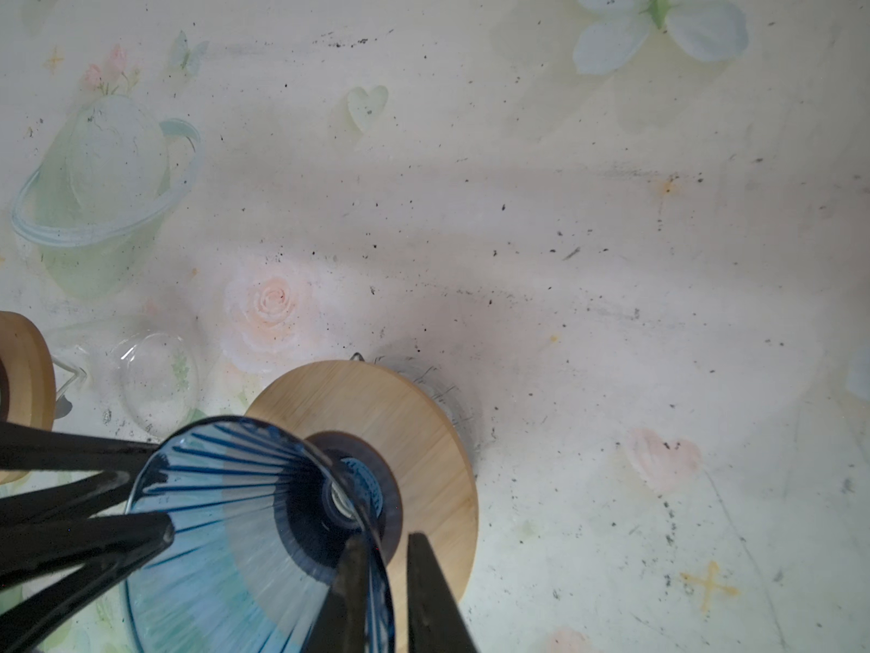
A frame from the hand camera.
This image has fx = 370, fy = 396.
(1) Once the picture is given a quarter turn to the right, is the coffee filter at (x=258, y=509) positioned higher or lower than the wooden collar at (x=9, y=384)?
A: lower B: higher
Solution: A
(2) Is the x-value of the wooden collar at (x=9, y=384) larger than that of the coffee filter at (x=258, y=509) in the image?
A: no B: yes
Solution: A
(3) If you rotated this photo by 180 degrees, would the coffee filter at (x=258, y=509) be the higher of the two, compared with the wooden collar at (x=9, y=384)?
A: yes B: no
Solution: A
